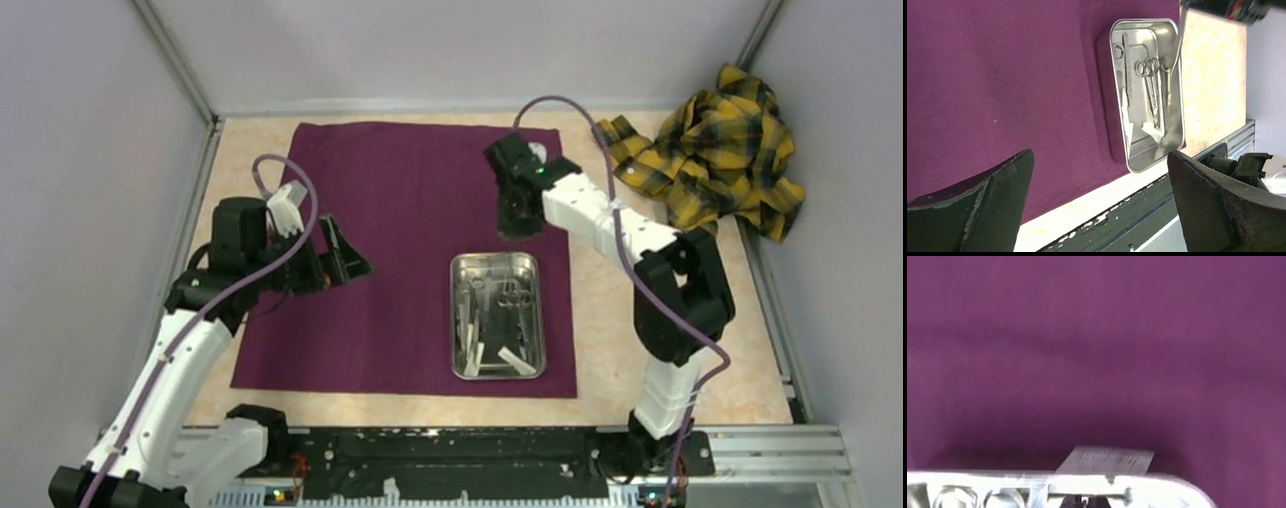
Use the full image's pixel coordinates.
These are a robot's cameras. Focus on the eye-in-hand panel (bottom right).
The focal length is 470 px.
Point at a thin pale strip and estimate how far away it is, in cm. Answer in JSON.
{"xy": [1105, 458], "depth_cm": 22.0}
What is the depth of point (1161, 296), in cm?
20.5
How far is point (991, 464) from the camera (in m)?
0.245
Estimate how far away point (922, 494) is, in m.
0.252
